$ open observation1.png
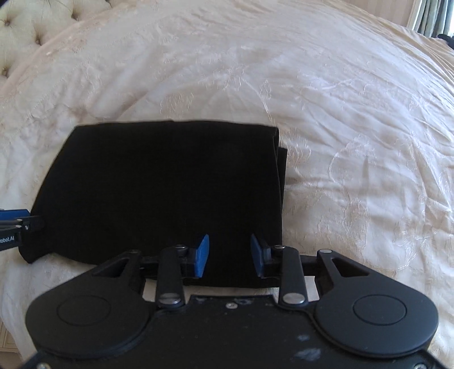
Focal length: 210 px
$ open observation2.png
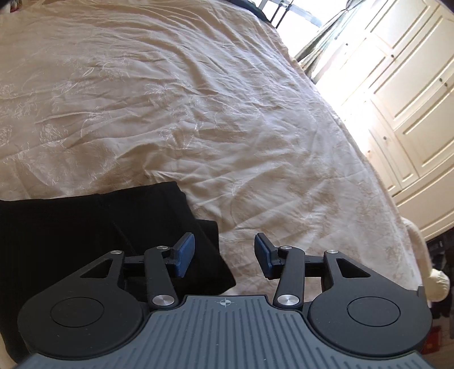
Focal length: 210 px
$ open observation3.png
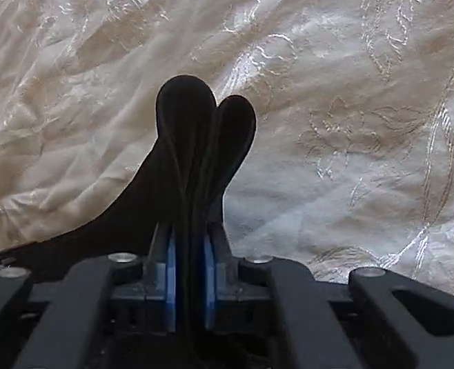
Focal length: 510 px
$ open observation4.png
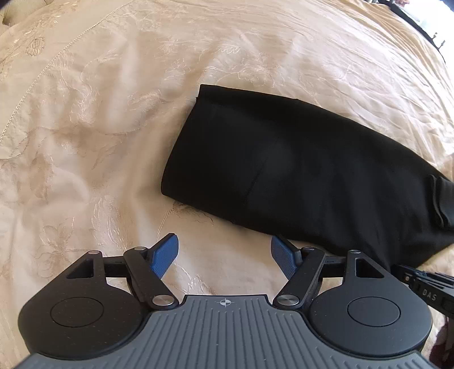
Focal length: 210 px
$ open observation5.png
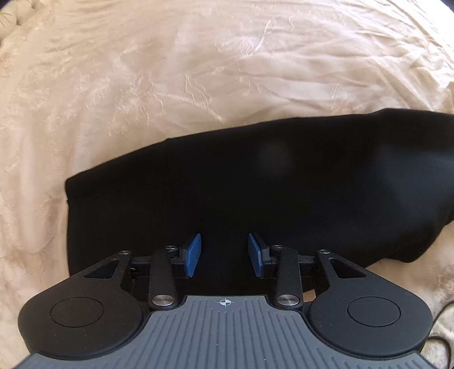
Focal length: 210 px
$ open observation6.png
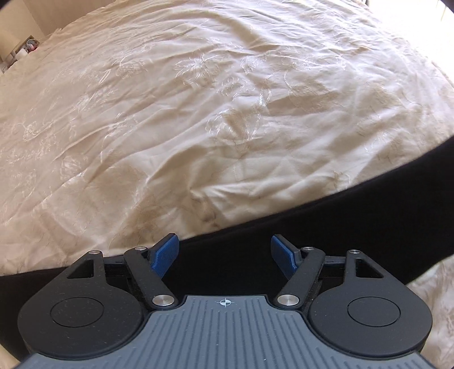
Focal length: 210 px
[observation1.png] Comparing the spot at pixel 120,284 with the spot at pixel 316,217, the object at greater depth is the spot at pixel 316,217.
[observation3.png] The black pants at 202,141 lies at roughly 14 cm from the camera.
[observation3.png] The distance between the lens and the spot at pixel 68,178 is 31 cm.
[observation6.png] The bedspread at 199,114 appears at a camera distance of 23 cm.
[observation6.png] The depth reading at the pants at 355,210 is 17 cm.
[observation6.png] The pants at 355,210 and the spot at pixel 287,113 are 12 cm apart.
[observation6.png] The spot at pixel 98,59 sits 34 cm from the camera.
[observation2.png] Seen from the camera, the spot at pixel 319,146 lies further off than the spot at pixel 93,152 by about 23 cm.
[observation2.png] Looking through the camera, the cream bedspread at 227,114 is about 40 cm away.
